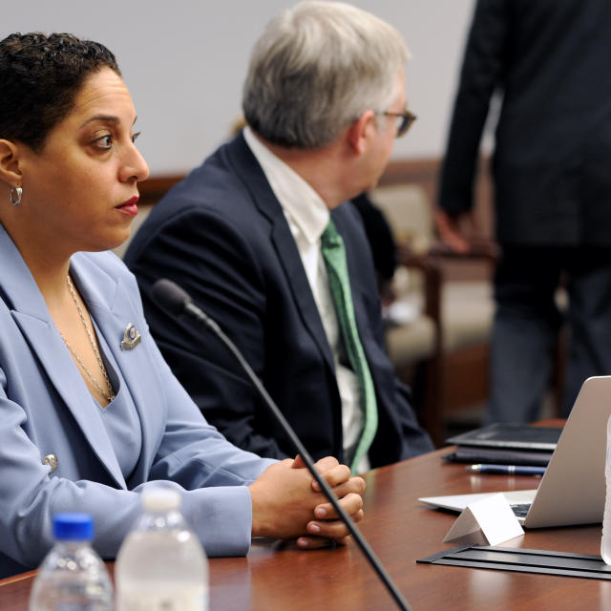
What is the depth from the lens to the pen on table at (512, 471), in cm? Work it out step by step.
Edge pixels: (468, 468), (545, 471)
Real span across the view: about 7.9 cm
Apparent span = sqrt((545 - 468)^2 + (471 - 468)^2) = 77 px
Focal length: about 3790 px
Distance = focal length * real span / apparent span = 3790 * 7.9 / 77 = 388.8 cm
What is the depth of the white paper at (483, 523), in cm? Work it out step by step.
Edge pixels: (443, 541), (514, 513)
Real span across the view: about 7.3 cm
Apparent span = sqrt((514 - 443)^2 + (541 - 513)^2) = 76 px
Distance = focal length * real span / apparent span = 3790 * 7.3 / 76 = 364.0 cm
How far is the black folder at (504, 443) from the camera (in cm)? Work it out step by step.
Edge pixels: (447, 441), (556, 446)
Real span across the view: about 11.3 cm
Apparent span = sqrt((556 - 447)^2 + (446 - 441)^2) = 109 px
Distance = focal length * real span / apparent span = 3790 * 11.3 / 109 = 392.9 cm
